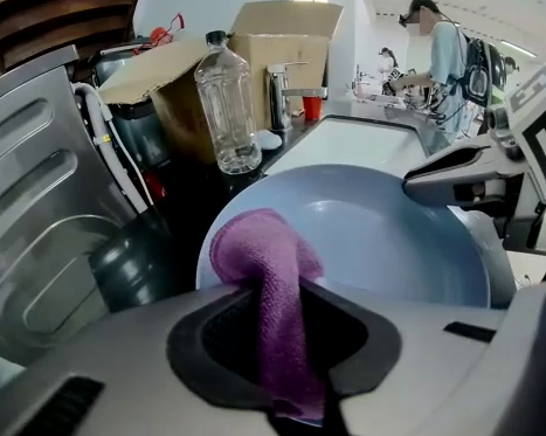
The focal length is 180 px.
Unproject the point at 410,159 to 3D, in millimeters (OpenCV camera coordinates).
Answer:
(302, -120, 311)

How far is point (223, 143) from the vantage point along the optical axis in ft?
0.85

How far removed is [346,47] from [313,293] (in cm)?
187.8

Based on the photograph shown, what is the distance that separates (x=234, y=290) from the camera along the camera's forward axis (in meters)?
0.09

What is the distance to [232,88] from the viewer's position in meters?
0.21

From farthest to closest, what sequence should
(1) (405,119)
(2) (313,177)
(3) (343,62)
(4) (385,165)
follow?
(3) (343,62) → (1) (405,119) → (4) (385,165) → (2) (313,177)

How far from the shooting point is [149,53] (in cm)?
30.1

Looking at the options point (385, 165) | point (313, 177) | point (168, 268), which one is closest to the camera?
point (168, 268)

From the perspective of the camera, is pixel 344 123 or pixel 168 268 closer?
pixel 168 268

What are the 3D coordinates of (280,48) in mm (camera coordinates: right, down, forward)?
(15, -429, 330)

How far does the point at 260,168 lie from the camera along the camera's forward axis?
30.6 centimetres

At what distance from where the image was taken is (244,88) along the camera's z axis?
0.22 metres

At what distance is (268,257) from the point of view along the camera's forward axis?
0.333ft

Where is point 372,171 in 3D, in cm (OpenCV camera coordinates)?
(12.9, -5.8, 20.5)

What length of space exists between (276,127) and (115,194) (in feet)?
1.36

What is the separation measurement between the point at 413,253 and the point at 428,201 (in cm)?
5.9

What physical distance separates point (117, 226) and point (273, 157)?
360 mm

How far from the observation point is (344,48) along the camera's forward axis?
1.05 m

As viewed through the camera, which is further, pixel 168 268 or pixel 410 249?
pixel 168 268

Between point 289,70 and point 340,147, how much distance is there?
284mm

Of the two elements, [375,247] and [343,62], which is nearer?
[375,247]

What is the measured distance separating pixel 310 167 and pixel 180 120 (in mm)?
551

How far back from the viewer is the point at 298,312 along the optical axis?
0.09m
